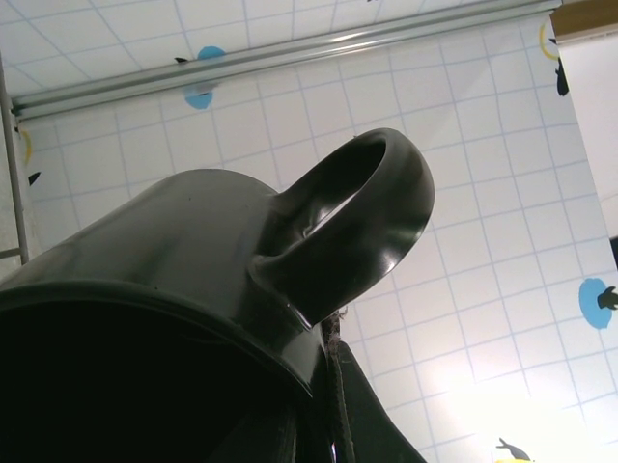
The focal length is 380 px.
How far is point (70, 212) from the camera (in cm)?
62.2
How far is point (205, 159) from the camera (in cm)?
64.5
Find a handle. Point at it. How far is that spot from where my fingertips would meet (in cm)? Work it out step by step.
Where the fingertips would meet: pixel (313, 363), depth ≈ 9.6 cm
Handle: pixel (323, 265), depth ≈ 7.5 cm
Forward = object depth − fingertip depth = 7.5 − 9.6 = -2.1 cm
Right of the fingertips ≈ 0.2 cm
Down from the fingertips ≈ -2.6 cm
Distance = √(forward² + right² + down²) = √((-2.1)² + 0.2² + (-2.6)²) = 3.3 cm
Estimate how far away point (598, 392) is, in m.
0.673
